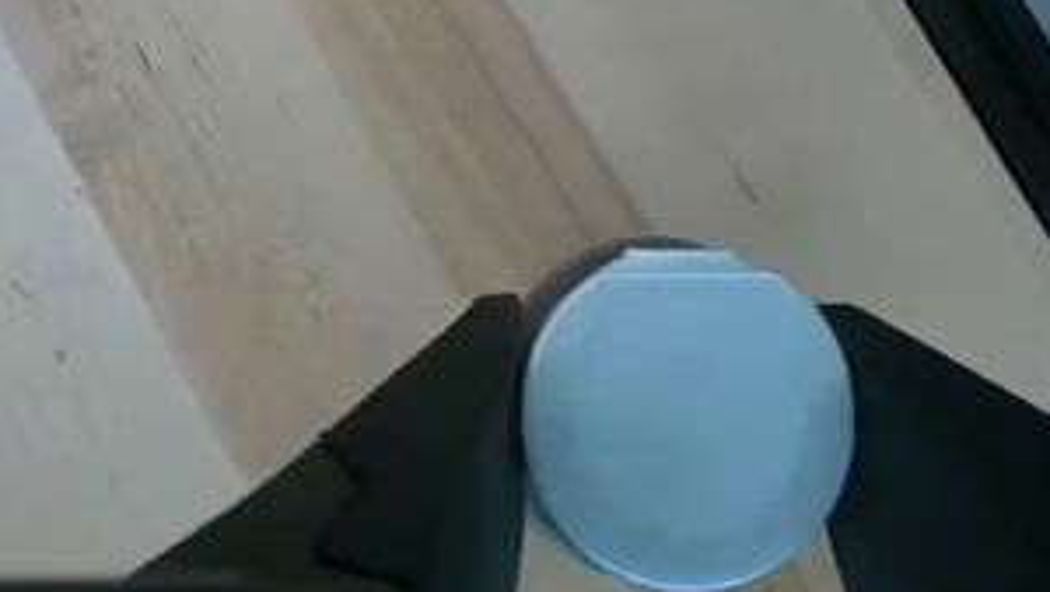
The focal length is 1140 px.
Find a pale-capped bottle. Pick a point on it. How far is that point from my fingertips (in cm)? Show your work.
Where the fingertips would meet: pixel (671, 349), depth ~ 11.0 cm
Pale-capped bottle: pixel (687, 411), depth ~ 8.9 cm
Forward = object depth - fingertip depth = 8.9 - 11.0 = -2.1 cm
Right of the fingertips ~ -0.1 cm
Down from the fingertips ~ 0.1 cm
Distance = sqrt(forward**2 + right**2 + down**2) = sqrt((-2.1)**2 + (-0.1)**2 + 0.1**2) = 2.1 cm
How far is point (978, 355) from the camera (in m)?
0.199
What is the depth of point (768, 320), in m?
0.091
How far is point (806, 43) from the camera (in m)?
0.205
